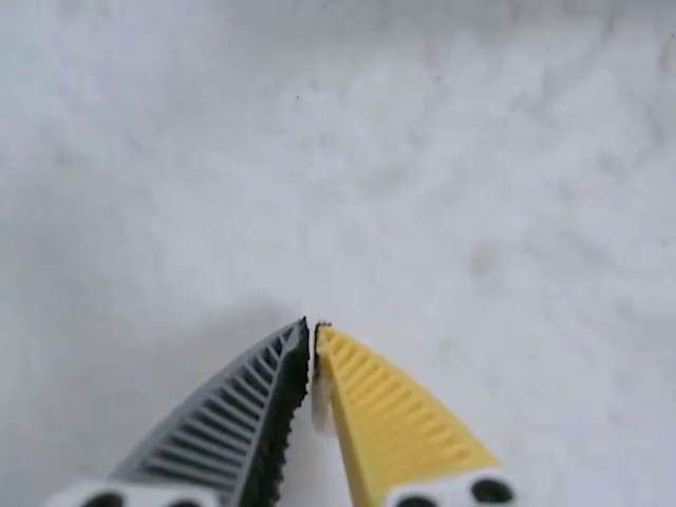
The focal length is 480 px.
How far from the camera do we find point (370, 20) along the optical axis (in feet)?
0.528

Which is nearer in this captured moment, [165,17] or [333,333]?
[333,333]

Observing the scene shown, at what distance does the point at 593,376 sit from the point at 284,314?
8.9cm

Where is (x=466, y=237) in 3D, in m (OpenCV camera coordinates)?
(0.038, -0.005, 0.143)

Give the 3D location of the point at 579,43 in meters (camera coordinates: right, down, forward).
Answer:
(0.076, -0.067, 0.152)

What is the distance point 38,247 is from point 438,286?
130mm

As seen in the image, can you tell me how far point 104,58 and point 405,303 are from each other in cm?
13.5

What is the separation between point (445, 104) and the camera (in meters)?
0.152

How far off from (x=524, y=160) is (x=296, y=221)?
7.3 centimetres

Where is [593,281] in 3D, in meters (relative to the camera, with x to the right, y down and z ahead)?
(0.073, 0.008, 0.137)

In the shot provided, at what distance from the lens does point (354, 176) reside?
0.151m

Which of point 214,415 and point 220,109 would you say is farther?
point 220,109

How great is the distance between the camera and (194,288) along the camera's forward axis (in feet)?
0.490

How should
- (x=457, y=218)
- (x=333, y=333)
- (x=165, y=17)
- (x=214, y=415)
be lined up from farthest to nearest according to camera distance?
(x=165, y=17) → (x=457, y=218) → (x=333, y=333) → (x=214, y=415)

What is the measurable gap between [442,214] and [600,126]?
5.5 cm

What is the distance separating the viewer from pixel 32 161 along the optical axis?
6.46 inches

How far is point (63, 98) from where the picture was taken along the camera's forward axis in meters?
0.168

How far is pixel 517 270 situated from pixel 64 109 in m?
0.160

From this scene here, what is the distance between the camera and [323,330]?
0.124 meters

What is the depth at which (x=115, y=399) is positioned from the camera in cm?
14.5

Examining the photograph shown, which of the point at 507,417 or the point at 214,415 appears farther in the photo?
the point at 507,417

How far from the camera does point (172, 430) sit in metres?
0.090

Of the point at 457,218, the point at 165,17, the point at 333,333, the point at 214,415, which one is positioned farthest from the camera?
the point at 165,17
